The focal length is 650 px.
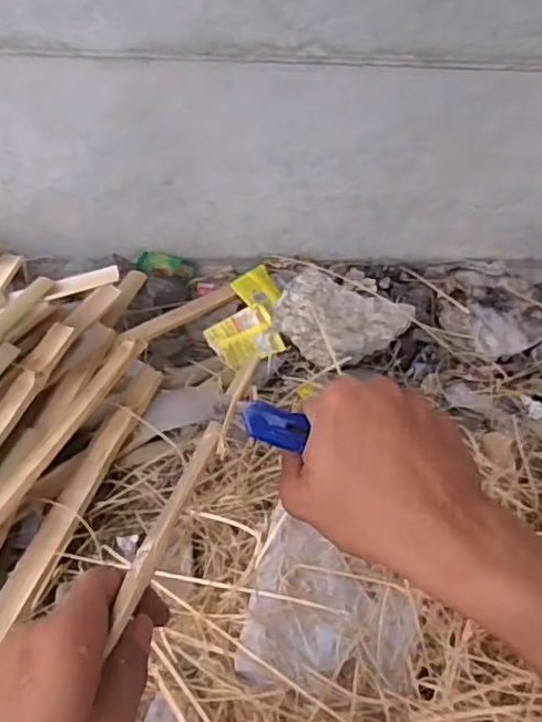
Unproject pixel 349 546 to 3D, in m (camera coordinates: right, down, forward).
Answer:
(0.039, 0.091, 0.327)

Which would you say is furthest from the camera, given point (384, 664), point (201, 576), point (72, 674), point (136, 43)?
point (136, 43)

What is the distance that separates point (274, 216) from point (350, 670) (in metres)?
0.797

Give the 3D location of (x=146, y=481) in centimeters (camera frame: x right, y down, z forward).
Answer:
(-18.1, 17.5, 95.3)

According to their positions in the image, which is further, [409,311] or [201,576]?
[409,311]

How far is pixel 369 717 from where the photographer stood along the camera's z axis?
0.703 m

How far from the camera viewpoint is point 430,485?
0.325 m

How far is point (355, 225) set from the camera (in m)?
1.258

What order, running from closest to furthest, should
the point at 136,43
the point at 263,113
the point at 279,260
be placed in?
the point at 136,43, the point at 263,113, the point at 279,260

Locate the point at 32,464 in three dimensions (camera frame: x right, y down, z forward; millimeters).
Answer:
(-318, 138, 866)

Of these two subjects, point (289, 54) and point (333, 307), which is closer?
point (289, 54)

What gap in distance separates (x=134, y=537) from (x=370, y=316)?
54.4 cm

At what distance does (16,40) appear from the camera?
3.159 feet

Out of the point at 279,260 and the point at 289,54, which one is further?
the point at 279,260

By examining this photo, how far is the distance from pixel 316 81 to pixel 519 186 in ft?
1.458

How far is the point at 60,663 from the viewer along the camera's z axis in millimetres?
261

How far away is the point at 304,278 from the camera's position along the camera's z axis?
1.184 meters

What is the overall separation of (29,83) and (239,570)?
80.5 centimetres

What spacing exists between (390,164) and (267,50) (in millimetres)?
299

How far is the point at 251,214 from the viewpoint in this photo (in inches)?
48.01

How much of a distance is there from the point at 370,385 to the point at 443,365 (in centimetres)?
86.0

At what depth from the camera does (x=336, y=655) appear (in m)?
0.735

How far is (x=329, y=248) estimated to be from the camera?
1295mm
